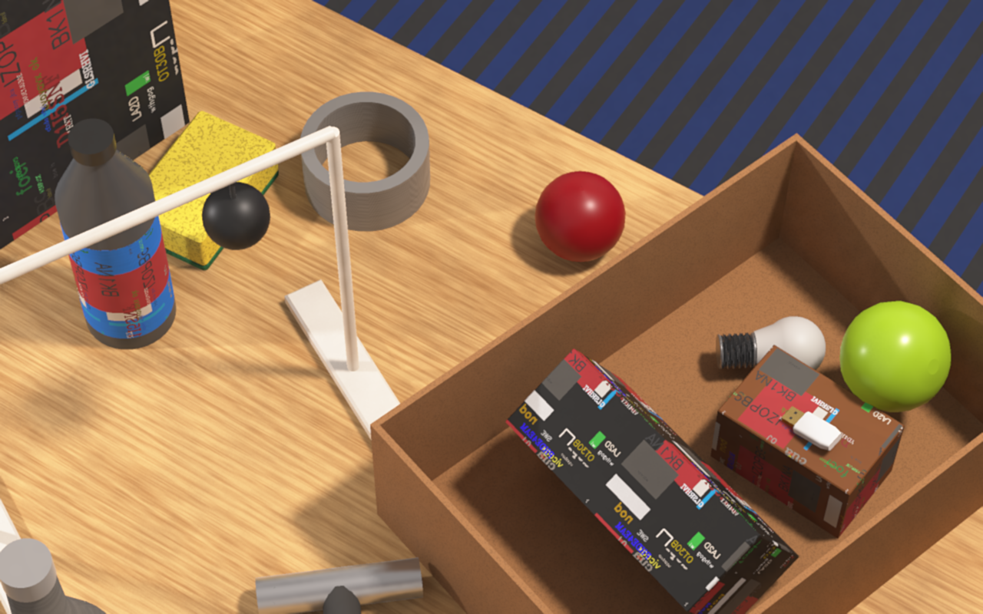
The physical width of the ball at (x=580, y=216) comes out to 0.2 ft.
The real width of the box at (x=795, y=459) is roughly 0.4 ft.
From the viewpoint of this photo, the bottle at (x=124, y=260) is 5.2 ft away.
